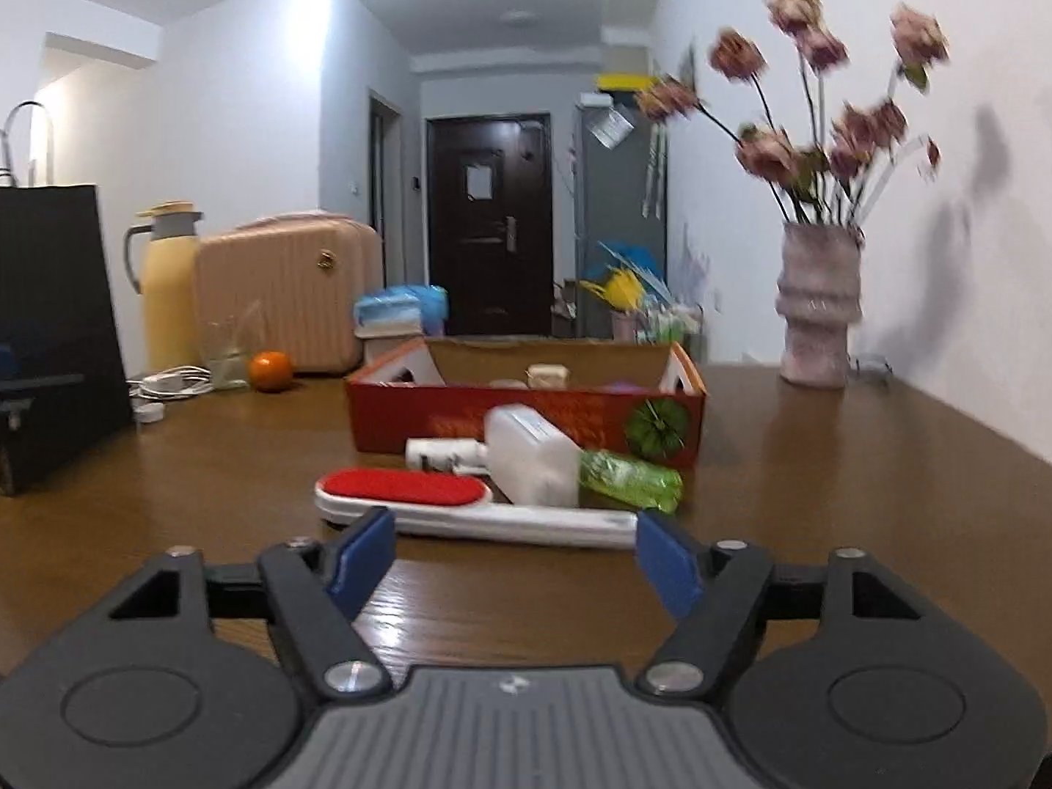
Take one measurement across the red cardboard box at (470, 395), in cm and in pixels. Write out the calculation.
True size ≈ 32.0 cm
Edges: (346, 390), (702, 407)
Size in pixels = √((702 − 346)² + (407 − 390)²) = 356 px
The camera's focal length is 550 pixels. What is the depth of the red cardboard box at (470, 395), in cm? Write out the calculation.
Distance = focal length × true size / size in pixels = 550 × 32.0 / 356 = 49.4 cm
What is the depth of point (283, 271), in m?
0.747
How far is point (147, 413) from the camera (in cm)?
58.9
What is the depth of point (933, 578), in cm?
26.4
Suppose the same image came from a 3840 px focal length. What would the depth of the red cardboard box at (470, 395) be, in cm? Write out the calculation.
Distance = focal length × true size / size in pixels = 3840 × 32.0 / 356 = 345.2 cm
